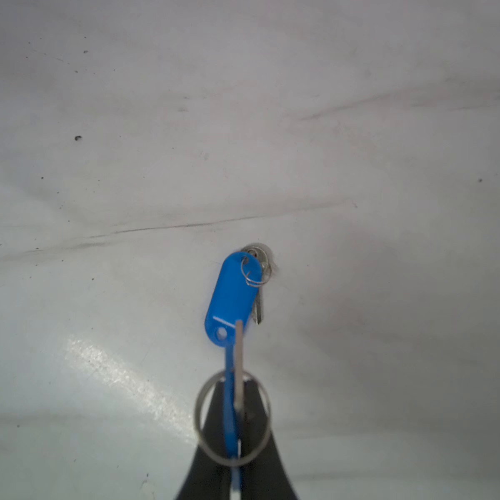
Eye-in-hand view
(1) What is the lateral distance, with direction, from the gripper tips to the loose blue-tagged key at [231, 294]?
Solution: 0.001m to the right
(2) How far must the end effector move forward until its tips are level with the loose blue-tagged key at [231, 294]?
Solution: 0.061m
